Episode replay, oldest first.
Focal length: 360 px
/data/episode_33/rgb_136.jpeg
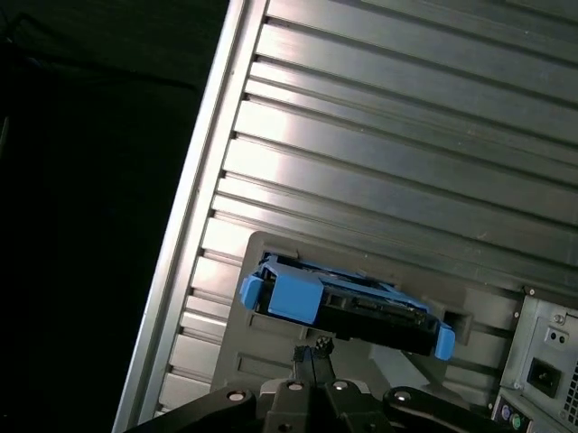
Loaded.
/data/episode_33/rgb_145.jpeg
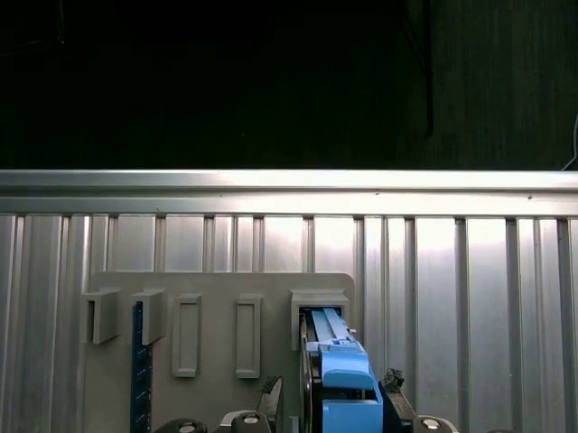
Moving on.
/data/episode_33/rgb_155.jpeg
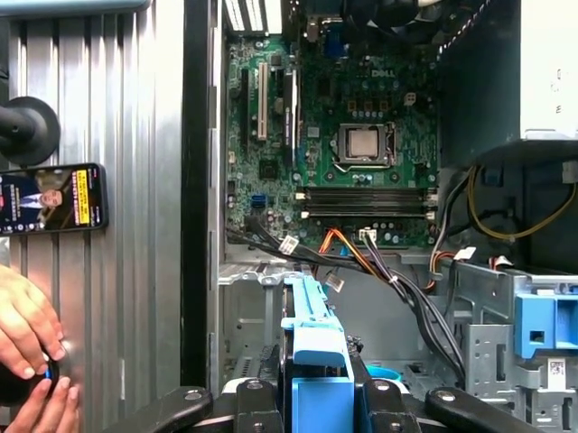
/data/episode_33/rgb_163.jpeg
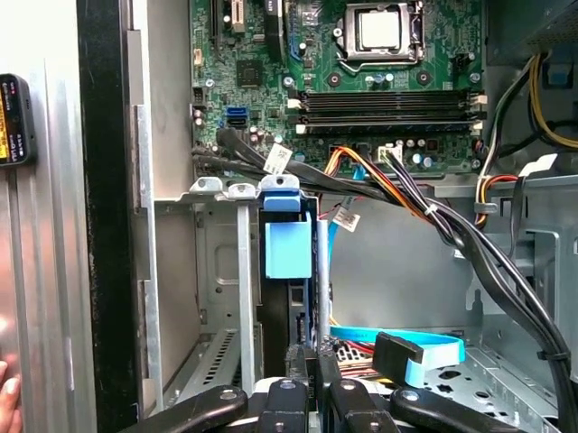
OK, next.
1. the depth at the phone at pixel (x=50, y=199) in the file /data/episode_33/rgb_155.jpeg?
The camera is 42.2 centimeters from the phone at pixel (x=50, y=199) in the file /data/episode_33/rgb_155.jpeg.
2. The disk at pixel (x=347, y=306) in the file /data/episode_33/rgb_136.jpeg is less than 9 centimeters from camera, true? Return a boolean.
false
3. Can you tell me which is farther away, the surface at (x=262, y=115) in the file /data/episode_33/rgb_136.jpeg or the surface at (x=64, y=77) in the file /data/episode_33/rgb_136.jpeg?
The farther one is the surface at (x=64, y=77) in the file /data/episode_33/rgb_136.jpeg.
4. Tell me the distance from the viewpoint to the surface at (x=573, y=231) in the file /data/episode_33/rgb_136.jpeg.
Roughly 35.2 centimeters.
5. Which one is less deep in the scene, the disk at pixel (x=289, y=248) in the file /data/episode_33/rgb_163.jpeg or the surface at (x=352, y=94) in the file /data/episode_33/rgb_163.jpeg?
The disk at pixel (x=289, y=248) in the file /data/episode_33/rgb_163.jpeg, by the look of it.
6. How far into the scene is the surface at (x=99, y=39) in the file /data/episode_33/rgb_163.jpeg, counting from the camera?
Looks like 14.4 centimeters.
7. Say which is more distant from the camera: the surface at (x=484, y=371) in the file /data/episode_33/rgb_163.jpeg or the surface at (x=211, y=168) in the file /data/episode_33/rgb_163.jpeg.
I think the surface at (x=211, y=168) in the file /data/episode_33/rgb_163.jpeg.
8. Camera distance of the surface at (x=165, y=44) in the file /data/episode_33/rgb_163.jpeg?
The depth is 24.0 centimeters.
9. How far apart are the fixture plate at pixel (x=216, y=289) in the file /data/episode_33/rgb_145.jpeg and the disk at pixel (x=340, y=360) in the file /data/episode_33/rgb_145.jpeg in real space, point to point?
Straight line: 15.7 centimeters.
